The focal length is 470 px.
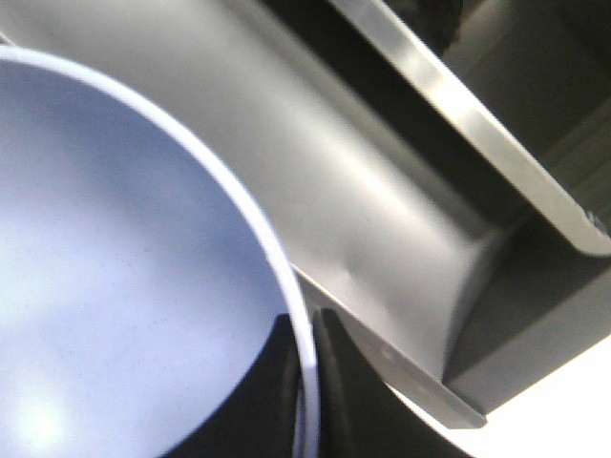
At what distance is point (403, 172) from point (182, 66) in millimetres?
130

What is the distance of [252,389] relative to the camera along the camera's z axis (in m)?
0.079

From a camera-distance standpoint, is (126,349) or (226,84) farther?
(226,84)

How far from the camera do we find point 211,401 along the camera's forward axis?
140 millimetres

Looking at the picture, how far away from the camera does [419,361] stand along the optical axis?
265mm

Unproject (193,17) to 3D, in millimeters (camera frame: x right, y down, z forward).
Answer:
(-56, -97, 228)

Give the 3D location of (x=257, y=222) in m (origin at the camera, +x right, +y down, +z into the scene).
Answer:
(-0.012, 0.001, 0.111)

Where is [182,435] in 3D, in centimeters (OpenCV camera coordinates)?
(-3.8, 6.5, 14.1)

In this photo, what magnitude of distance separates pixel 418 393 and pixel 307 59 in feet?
0.639

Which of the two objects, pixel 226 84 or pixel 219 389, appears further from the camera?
pixel 226 84

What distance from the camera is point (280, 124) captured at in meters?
0.244

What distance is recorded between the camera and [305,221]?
0.827 ft

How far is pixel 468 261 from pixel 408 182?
6.1 cm

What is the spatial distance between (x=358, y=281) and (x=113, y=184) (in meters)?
0.157

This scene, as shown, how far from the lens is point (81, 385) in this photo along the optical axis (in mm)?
145

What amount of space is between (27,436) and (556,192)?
20.5 centimetres

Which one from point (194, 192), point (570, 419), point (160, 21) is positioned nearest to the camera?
point (194, 192)

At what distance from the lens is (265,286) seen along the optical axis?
5.09 inches

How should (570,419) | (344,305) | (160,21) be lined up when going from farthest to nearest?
(570,419), (344,305), (160,21)

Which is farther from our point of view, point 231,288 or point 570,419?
point 570,419

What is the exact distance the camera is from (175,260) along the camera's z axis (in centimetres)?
14.1

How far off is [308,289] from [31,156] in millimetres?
146

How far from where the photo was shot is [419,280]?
0.270m
